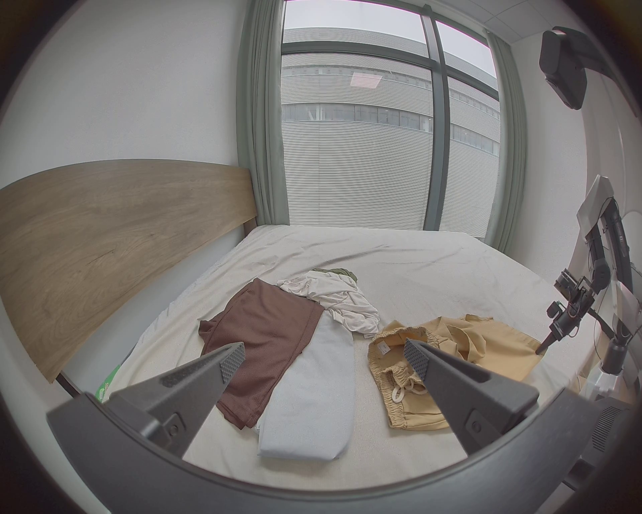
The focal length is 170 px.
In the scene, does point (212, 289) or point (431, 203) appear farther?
point (431, 203)

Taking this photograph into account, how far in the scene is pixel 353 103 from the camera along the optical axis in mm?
1127

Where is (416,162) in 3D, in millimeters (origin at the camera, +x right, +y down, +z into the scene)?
(857, -856, 1317)

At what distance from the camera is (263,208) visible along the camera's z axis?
4.396 ft

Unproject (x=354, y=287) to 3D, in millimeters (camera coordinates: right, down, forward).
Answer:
(112, 101, 568)

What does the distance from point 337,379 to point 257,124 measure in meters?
1.50

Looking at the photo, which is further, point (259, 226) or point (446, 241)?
point (259, 226)

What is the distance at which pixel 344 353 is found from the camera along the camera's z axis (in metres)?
0.36

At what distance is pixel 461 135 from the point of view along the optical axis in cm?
109.0

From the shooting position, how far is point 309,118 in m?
1.19

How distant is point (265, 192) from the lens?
4.192 ft

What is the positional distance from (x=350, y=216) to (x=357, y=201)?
140 millimetres

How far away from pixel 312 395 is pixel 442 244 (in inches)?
48.51

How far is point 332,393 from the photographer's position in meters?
0.27

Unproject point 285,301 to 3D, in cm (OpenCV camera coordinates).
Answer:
(-9.8, 12.0, 46.4)

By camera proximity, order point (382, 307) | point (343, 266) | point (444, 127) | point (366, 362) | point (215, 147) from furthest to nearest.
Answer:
point (444, 127), point (215, 147), point (343, 266), point (382, 307), point (366, 362)

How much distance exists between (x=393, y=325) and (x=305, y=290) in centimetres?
27.5

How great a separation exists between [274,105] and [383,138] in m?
0.91

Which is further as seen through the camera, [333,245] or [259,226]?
[259,226]

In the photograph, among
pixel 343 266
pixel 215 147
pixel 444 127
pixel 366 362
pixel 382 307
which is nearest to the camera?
pixel 366 362

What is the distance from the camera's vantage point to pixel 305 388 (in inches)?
10.56

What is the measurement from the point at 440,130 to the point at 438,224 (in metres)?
0.86

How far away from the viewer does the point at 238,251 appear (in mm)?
864
